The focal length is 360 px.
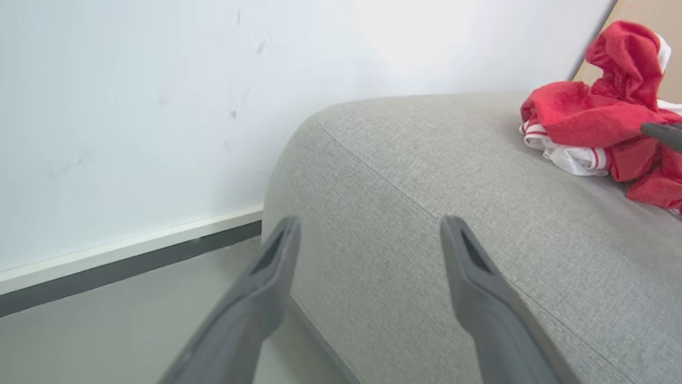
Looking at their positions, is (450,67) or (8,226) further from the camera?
(450,67)

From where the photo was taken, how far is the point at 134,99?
0.429m

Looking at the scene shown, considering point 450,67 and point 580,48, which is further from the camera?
point 580,48

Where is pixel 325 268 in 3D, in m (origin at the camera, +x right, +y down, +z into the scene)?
(-0.017, 0.086, 0.393)

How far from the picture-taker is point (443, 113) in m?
0.451

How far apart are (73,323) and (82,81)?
12.50 inches

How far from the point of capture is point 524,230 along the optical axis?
0.297 meters

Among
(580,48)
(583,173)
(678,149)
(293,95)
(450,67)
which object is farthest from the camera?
(580,48)

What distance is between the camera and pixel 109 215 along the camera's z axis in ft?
1.591

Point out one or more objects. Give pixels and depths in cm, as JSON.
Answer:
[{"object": "white wall", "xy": [122, 70], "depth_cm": 40.5}]

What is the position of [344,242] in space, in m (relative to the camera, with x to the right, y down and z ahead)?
(0.005, 0.053, 0.367)

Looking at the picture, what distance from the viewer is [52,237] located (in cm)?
45.2

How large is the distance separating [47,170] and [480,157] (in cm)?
48.4

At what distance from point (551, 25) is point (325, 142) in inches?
35.83

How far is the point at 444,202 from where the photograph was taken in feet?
1.055

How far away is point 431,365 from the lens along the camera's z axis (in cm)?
30.1

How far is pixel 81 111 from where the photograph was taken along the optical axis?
40.3 centimetres

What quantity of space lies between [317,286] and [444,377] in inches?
6.86
